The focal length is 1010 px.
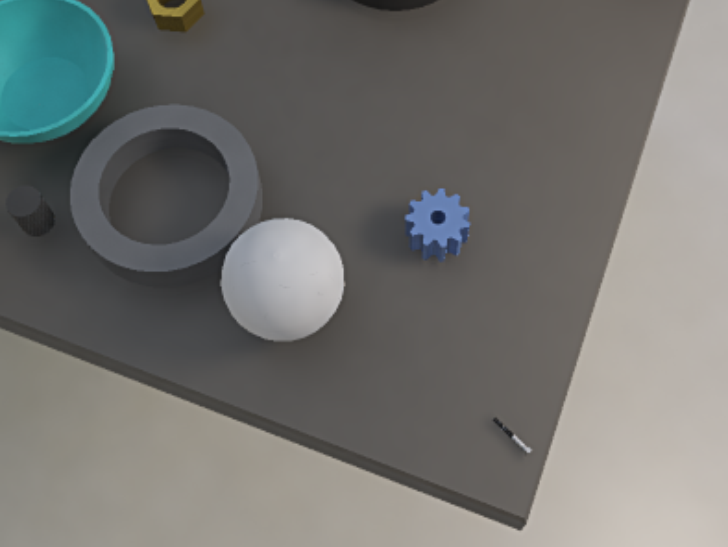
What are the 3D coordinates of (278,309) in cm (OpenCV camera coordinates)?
(-4.4, 1.8, 52.6)

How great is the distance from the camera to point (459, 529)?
1.223m

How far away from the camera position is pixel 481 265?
0.591 m

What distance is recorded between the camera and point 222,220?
0.580m

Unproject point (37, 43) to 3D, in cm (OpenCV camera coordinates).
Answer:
(-20.9, -14.7, 64.5)

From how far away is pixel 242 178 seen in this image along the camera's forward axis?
590mm

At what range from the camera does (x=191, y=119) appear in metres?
0.605

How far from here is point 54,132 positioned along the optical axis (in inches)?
23.35

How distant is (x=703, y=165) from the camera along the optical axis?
139.6 cm

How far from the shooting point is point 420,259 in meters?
0.594

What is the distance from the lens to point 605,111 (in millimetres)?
628
